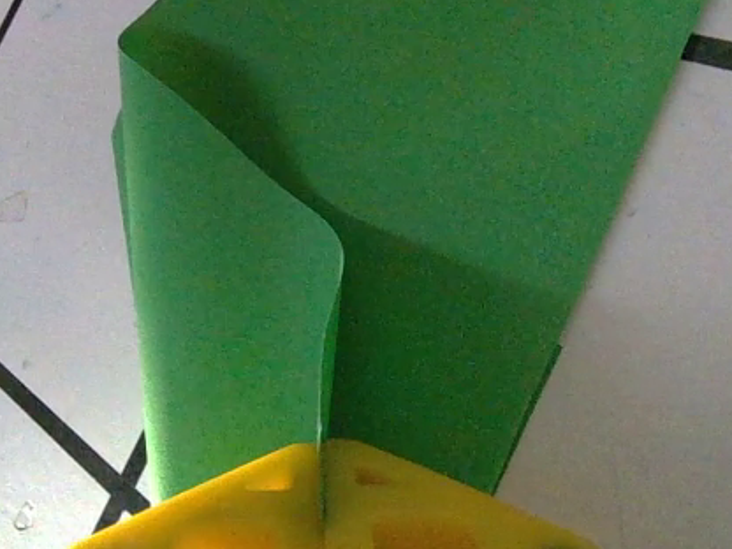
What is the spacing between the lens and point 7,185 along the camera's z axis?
0.497ft

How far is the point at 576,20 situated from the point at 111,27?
0.329ft

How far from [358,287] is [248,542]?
4.5 cm

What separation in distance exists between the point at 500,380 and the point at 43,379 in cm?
9.0

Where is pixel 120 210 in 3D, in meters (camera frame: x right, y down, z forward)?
(-0.049, -0.013, 0.135)

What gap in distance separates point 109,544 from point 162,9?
0.106 m

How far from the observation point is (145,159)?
12.3 cm

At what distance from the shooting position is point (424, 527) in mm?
73

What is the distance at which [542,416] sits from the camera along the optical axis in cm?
9.5

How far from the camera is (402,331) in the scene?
103 millimetres

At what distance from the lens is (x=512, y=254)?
0.325 ft

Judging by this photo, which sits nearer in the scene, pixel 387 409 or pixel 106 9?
pixel 387 409

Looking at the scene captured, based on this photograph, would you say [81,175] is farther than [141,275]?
Yes

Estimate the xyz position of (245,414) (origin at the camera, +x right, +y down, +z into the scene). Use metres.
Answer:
(-0.019, 0.022, 0.109)

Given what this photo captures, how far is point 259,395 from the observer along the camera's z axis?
4.26 inches

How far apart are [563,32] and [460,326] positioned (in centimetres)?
4.5

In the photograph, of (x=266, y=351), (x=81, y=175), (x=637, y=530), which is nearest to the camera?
(x=637, y=530)

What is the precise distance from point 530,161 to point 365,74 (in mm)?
32

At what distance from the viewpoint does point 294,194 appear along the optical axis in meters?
0.115

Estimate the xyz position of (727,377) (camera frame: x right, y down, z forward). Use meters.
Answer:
(0.043, 0.012, 0.087)

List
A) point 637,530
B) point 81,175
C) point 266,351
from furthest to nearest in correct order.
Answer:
point 81,175 > point 266,351 > point 637,530

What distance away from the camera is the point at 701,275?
90 mm

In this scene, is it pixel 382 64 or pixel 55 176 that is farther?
pixel 55 176
